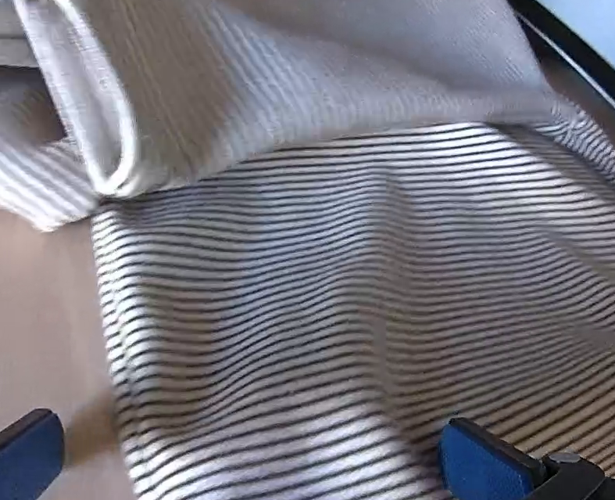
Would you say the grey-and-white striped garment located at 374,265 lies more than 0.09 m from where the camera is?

Yes

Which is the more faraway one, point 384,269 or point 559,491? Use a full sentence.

Looking at point 384,269 and point 559,491, the one further back is point 384,269.

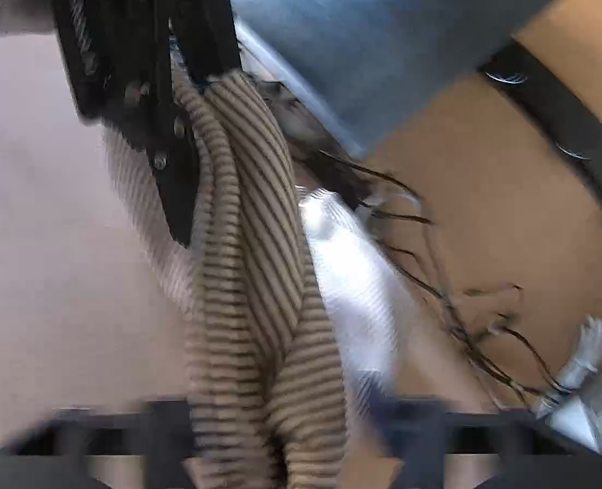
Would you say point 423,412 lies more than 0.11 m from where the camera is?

No

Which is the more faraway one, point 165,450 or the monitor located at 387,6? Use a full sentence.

Looking at point 165,450 and the monitor located at 387,6, the one further back is the monitor located at 387,6.

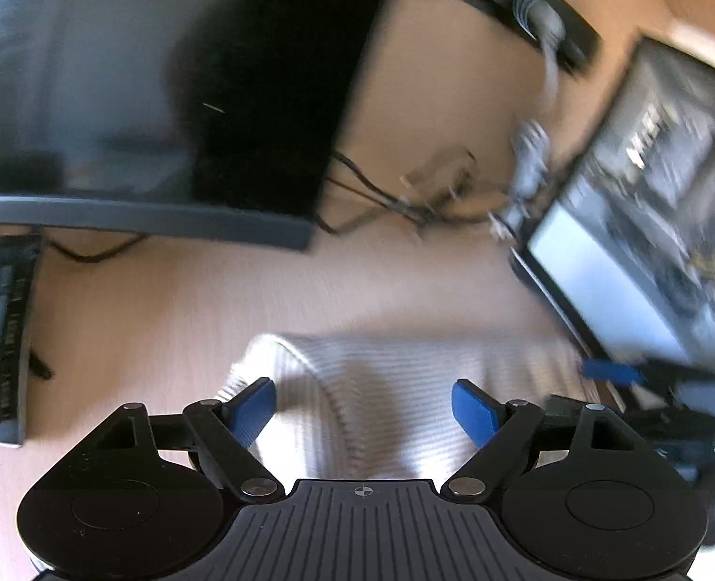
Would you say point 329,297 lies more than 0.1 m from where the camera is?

Yes

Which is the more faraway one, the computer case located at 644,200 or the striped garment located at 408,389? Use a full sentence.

Looking at the computer case located at 644,200 and the striped garment located at 408,389, the one further back is the computer case.

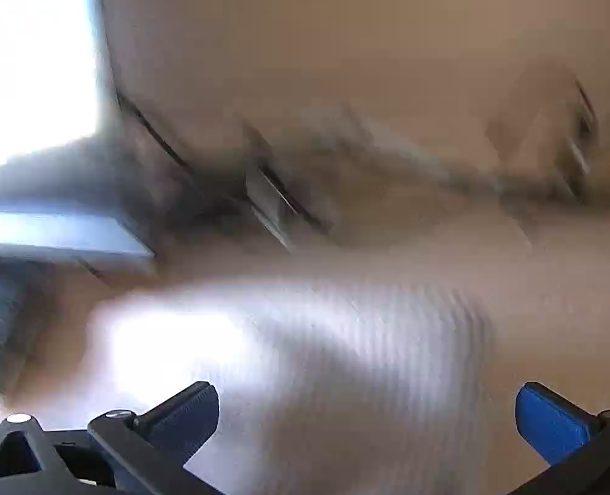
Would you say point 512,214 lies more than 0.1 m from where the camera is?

Yes

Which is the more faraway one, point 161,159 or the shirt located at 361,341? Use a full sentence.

Looking at point 161,159 and the shirt located at 361,341, the one further back is point 161,159.

